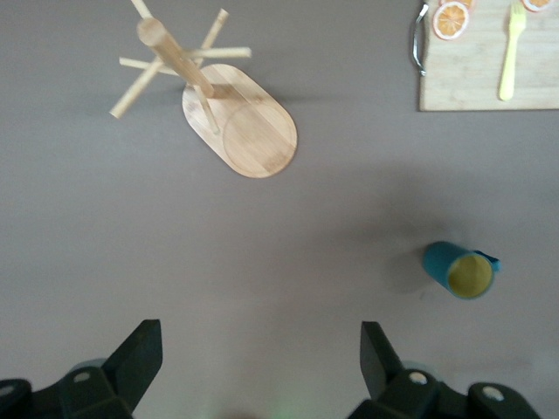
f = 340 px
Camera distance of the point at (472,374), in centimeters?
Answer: I'd say 70.1 centimeters.
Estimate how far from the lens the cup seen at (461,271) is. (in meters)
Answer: 0.616 meters from the camera.
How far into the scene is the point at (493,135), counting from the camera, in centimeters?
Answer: Maybe 62.2 centimeters.
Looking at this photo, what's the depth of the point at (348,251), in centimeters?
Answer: The camera is 64.6 centimeters from the point at (348,251).
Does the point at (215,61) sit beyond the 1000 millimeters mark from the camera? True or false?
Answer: False
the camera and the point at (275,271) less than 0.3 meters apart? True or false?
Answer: False
